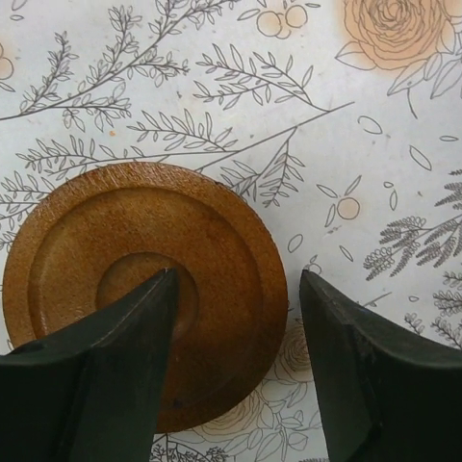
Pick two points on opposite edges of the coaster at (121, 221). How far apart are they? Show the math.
Physical span ≈ 10.7 cm
Edge pixels: (32, 213), (273, 358)
Span in pixels = √((273 − 32)² + (358 − 213)²) = 281 px
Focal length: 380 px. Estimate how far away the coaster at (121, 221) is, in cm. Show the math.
Distance = focal length × physical span / span in pixels = 380 × 10.7 / 281 = 14.5 cm
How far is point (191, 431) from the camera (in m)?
0.166
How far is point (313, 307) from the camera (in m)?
0.126
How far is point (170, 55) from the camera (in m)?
0.141
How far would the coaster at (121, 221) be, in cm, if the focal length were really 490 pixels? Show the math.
Distance = focal length × physical span / span in pixels = 490 × 10.7 / 281 = 18.7 cm
